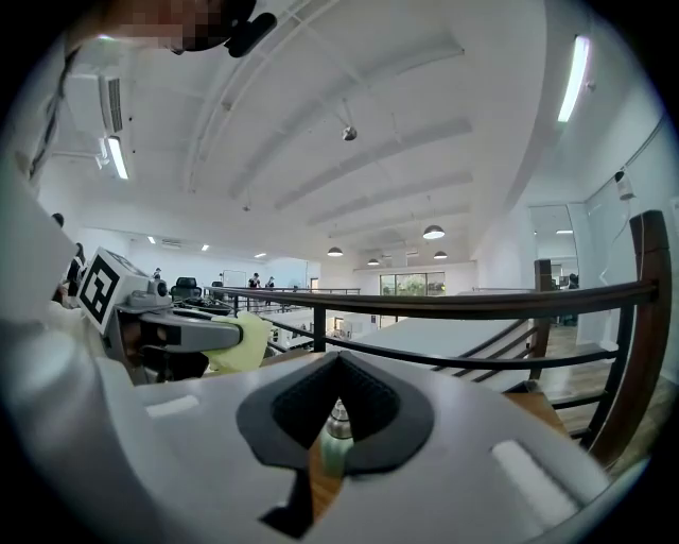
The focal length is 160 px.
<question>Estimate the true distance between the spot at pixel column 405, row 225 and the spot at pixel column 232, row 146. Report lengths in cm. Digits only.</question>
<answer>529</answer>
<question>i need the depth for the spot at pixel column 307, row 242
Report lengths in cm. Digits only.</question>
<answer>560</answer>
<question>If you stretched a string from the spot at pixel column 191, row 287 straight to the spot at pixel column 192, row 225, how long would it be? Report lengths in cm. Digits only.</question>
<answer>267</answer>
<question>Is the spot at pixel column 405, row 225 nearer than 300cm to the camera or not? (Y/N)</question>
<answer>N</answer>
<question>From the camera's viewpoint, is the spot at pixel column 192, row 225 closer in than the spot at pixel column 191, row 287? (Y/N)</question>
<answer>N</answer>
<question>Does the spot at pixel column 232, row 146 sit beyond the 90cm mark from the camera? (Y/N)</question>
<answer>Y</answer>
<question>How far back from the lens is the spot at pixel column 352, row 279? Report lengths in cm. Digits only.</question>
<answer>631</answer>
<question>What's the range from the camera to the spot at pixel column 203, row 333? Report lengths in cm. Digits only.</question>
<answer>12</answer>
